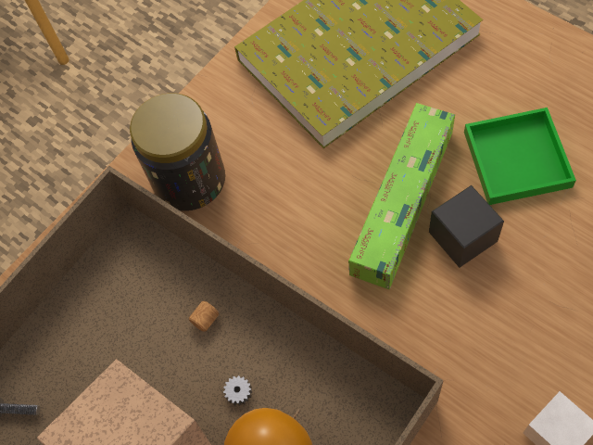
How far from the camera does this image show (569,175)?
2.913 ft

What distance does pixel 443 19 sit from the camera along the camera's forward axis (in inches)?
38.39

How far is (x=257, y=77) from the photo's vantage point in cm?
99.2

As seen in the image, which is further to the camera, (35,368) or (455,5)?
(455,5)

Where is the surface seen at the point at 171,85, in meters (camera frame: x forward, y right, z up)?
(2.086, -0.310, 0.339)

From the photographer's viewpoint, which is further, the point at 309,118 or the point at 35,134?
the point at 35,134

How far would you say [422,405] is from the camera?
732 mm

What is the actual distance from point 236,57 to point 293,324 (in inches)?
13.68

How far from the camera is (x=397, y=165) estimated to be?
88.1cm

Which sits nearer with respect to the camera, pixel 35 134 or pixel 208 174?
pixel 208 174

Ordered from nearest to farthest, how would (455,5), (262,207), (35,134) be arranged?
(262,207) < (455,5) < (35,134)

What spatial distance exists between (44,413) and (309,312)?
28.1cm

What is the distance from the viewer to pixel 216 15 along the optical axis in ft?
7.131

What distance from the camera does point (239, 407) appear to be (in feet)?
2.682

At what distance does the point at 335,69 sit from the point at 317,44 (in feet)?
0.142

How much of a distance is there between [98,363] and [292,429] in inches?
9.09

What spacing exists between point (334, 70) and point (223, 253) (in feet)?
0.854

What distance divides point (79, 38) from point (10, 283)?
1487mm

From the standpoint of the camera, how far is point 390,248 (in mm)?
839

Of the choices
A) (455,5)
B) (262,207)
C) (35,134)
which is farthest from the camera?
(35,134)

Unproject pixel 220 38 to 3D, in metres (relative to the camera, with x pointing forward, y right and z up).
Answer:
(2.139, -0.192, 0.468)

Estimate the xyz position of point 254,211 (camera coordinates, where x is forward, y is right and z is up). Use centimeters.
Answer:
(91.5, -4.6, 1.2)

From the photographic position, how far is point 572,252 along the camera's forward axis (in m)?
0.864
